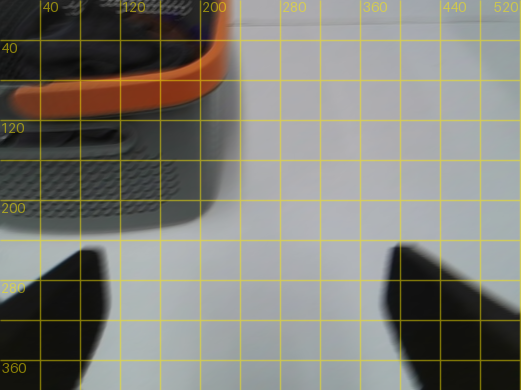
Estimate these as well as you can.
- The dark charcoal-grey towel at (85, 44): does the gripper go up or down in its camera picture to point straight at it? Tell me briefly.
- Head up to aim at the dark charcoal-grey towel at (85, 44).
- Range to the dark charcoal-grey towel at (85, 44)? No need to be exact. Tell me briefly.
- Its depth is about 18 in.
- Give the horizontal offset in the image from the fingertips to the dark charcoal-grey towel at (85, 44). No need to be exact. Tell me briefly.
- My estimate is 6 in left.
